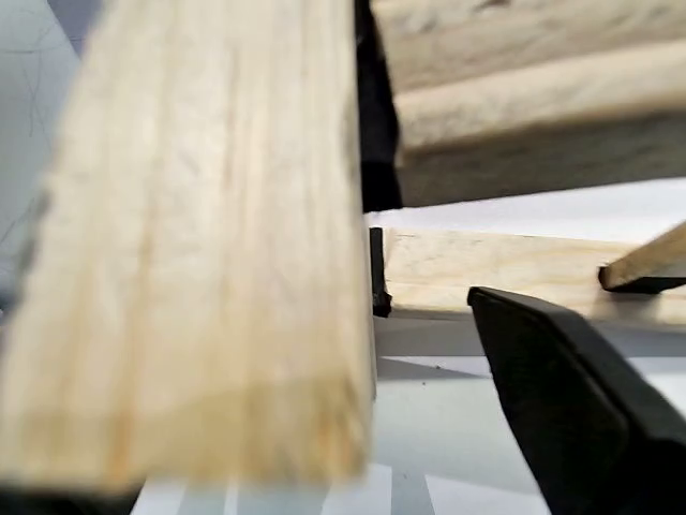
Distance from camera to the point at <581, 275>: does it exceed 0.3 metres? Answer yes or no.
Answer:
no
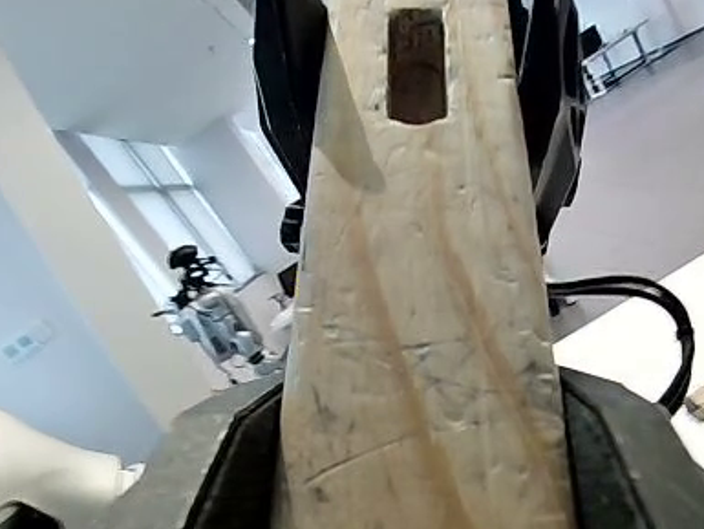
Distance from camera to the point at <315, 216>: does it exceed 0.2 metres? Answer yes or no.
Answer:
no
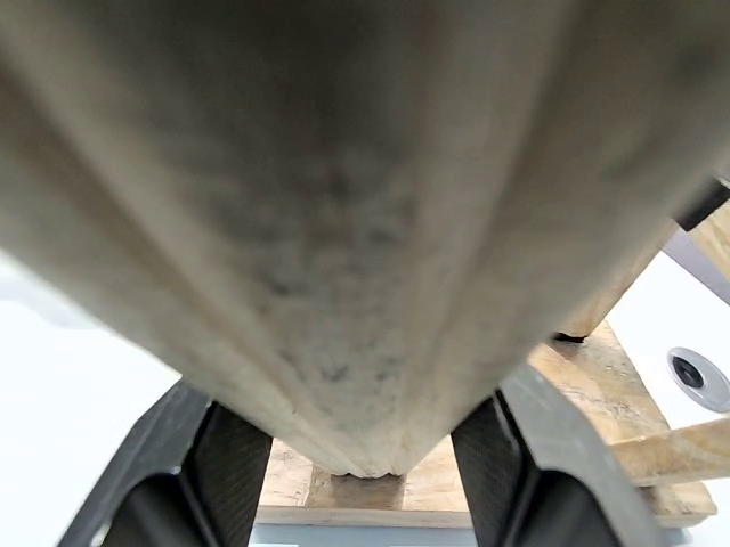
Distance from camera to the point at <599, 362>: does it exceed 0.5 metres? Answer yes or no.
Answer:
no
